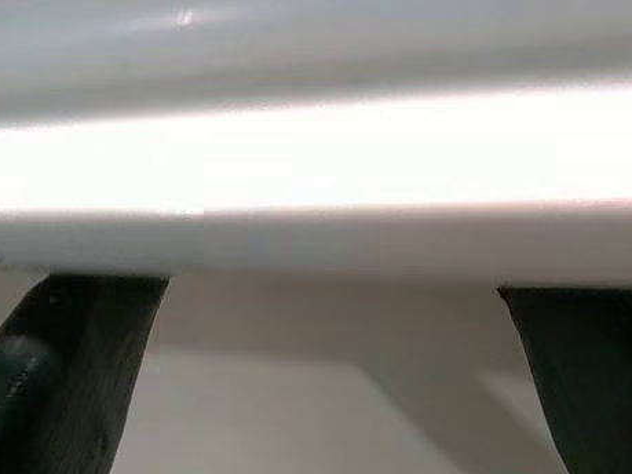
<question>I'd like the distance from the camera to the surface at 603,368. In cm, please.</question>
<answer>6.9cm</answer>
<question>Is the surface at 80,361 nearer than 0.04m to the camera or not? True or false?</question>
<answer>False</answer>
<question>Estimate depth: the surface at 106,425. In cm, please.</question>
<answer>7.6cm</answer>
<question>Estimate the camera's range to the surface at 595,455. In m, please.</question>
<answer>0.071m</answer>
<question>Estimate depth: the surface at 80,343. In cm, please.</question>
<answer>6.8cm</answer>
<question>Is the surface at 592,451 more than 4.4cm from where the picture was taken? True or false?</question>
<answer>True</answer>
